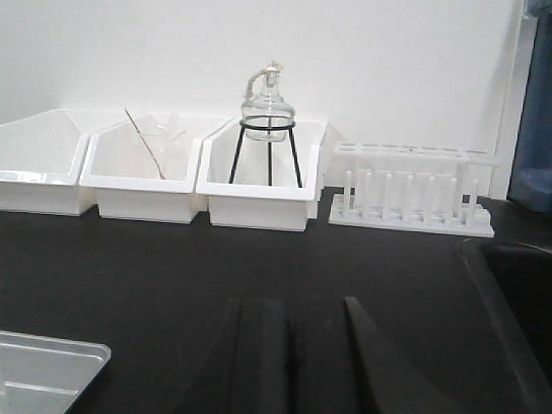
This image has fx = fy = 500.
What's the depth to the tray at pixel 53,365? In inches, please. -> About 16 in.
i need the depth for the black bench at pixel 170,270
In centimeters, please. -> Approximately 56 cm.
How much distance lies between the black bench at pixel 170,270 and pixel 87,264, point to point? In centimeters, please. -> That's roughly 9 cm.
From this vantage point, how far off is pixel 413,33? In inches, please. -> Its depth is about 29 in.
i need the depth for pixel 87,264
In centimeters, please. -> It's about 57 cm away.
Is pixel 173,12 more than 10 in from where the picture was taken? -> yes
